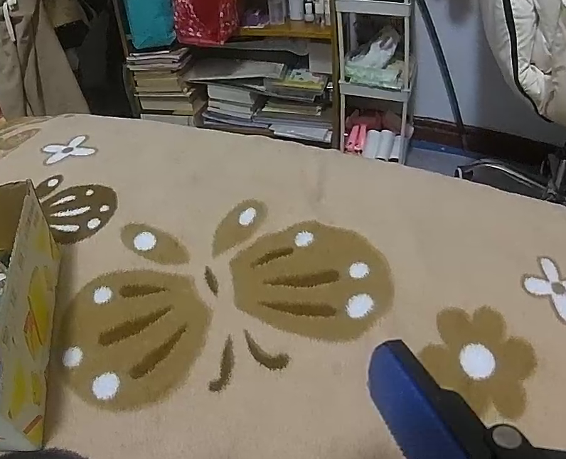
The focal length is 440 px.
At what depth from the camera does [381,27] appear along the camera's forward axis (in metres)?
1.19

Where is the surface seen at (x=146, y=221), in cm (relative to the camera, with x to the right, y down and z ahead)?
(-16.0, -0.9, 49.8)

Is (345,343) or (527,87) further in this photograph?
(527,87)

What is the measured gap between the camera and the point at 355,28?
1.18 meters

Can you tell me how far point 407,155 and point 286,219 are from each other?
1028 mm

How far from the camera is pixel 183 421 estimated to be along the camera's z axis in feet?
1.04

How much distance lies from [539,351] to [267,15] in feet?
3.77

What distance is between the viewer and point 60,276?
0.43 metres

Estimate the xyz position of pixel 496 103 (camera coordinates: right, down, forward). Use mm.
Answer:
(741, -405, 1316)

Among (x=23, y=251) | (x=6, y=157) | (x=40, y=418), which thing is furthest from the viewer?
(x=6, y=157)

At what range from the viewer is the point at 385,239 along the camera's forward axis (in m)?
0.47

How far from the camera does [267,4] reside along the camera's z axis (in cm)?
117.5

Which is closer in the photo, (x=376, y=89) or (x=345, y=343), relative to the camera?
(x=345, y=343)

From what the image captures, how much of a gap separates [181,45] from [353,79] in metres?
0.54

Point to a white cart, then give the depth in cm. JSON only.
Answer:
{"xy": [375, 79], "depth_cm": 111.2}

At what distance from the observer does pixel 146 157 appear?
617 millimetres

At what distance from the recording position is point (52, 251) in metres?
0.42

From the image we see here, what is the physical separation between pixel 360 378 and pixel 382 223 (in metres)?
0.20

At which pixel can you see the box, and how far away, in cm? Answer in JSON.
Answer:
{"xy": [26, 313], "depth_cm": 31.7}
